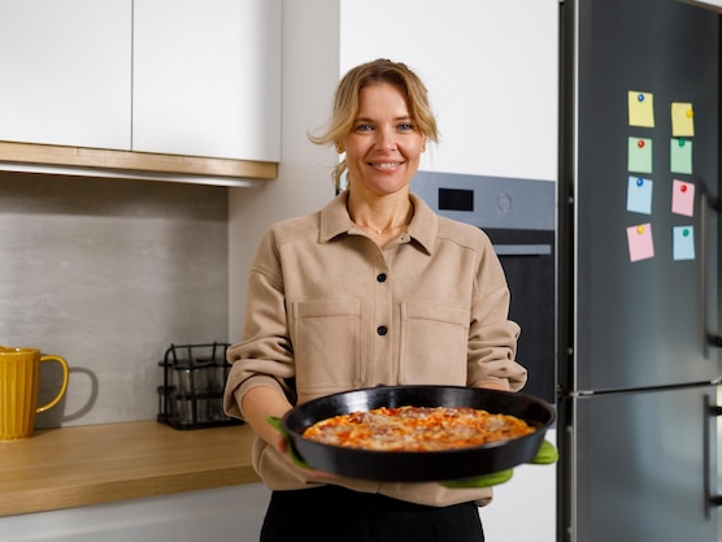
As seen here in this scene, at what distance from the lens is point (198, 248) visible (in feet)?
7.97

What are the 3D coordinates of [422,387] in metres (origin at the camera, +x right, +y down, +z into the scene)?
(0.10, 0.18, 1.28)

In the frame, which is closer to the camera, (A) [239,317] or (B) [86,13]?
(B) [86,13]

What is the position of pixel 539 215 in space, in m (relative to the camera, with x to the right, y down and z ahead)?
(0.46, -0.15, 2.14)

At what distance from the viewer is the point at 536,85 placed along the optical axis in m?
2.15

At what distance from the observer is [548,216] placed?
7.06 feet

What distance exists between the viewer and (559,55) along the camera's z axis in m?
2.23

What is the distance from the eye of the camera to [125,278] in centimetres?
232

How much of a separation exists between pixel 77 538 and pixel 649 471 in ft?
4.96

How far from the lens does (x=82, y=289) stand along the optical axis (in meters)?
2.27

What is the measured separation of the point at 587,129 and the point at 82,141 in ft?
4.22

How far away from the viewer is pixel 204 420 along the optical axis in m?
2.21

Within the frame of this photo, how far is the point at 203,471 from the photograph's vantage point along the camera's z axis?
177 centimetres

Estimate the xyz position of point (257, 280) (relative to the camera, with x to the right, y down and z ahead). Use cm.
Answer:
(-18, 2, 144)

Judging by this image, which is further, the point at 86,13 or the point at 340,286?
the point at 86,13

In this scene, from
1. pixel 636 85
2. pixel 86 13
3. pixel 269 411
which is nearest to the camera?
pixel 269 411

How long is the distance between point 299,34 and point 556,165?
2.48ft

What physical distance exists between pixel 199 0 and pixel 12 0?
436 millimetres

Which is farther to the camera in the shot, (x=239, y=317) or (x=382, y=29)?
(x=239, y=317)

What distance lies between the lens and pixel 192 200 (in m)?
2.42

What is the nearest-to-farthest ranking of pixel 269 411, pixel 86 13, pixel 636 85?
pixel 269 411, pixel 86 13, pixel 636 85

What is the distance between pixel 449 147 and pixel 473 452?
3.89 ft

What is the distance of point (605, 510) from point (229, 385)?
127 centimetres
